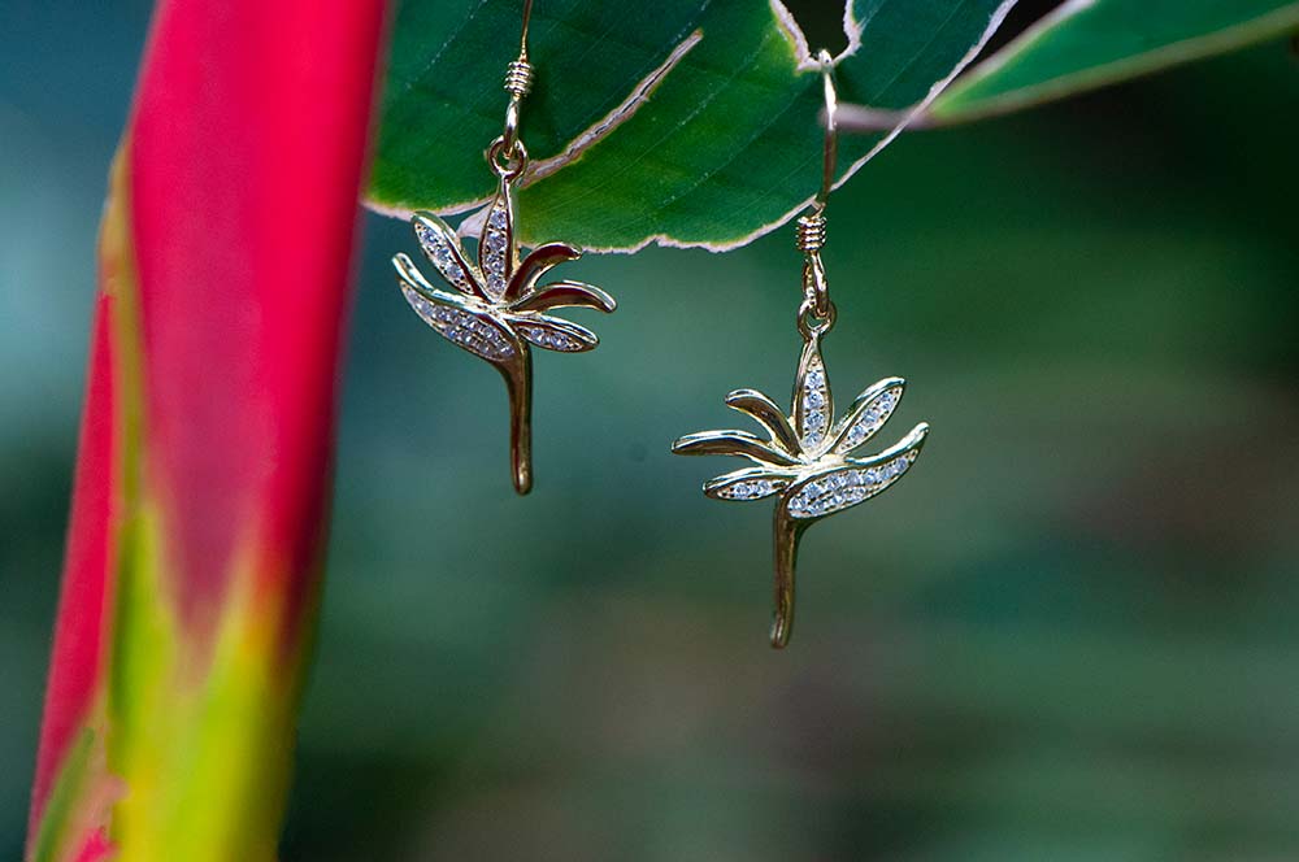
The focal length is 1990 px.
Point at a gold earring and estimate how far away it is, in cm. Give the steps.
Location: (812, 425)
Endpoints: (786, 643), (828, 56)
Size in pixels = √((828 - 786)² + (643 - 56)²) = 589 px
Real size ≈ 3.8 cm
Depth = focal length × real size / size in pixels = 1990 × 3.8 / 589 = 12.8 cm
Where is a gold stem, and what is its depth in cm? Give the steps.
Location: (520, 416)
Endpoints: (517, 344), (522, 493)
Size in pixels = √((522 - 517)² + (493 - 344)²) = 149 px
Real size ≈ 1.0 cm
Depth = focal length × real size / size in pixels = 1990 × 1.0 / 149 = 13.4 cm
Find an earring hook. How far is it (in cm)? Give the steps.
Location: (813, 220)
Endpoints: (811, 336), (829, 53)
Size in pixels = √((829 - 811)² + (336 - 53)²) = 284 px
Real size ≈ 1.9 cm
Depth = focal length × real size / size in pixels = 1990 × 1.9 / 284 = 13.3 cm
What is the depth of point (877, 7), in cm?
11.8
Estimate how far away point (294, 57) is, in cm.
10.0
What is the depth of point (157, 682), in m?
0.100
